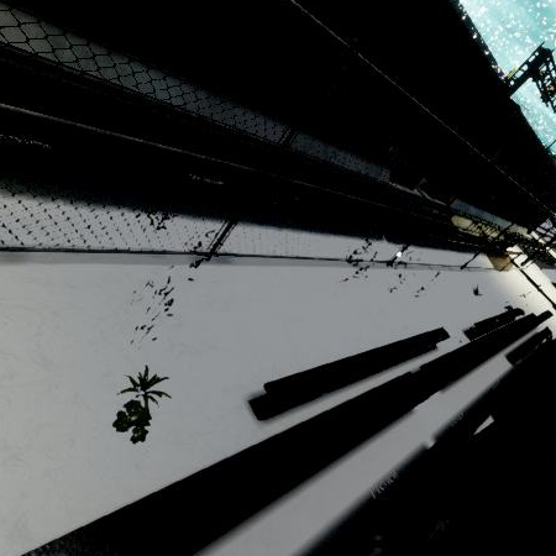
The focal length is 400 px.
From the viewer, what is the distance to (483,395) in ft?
24.5

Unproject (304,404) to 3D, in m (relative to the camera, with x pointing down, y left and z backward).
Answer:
(1.50, -0.33, -4.65)

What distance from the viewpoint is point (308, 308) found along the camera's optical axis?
6.10 m

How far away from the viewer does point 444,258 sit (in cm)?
1224

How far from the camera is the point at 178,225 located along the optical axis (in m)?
5.45

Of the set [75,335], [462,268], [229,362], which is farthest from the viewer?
[462,268]

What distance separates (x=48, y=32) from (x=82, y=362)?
2.71 metres

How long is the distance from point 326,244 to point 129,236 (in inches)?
158

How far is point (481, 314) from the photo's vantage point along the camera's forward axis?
35.8 ft

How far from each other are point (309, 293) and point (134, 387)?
3.40m

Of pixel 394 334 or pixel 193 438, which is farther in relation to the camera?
pixel 394 334

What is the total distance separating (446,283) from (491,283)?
14.6ft

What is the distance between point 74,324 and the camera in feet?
12.5

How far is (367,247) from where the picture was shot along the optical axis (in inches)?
330

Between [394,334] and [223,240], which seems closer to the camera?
[223,240]

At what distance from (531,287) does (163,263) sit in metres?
19.7

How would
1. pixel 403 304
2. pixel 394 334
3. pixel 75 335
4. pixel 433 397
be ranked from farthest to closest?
pixel 403 304, pixel 394 334, pixel 433 397, pixel 75 335

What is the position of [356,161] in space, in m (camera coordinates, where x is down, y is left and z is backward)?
(-2.02, -1.38, -6.76)

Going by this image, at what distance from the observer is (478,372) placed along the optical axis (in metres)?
8.09

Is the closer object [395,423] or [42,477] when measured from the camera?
[42,477]

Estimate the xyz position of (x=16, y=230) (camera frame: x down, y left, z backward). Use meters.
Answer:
(-0.45, 2.44, -4.05)

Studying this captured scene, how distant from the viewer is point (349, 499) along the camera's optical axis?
4.07 meters

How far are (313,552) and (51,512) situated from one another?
2130 mm
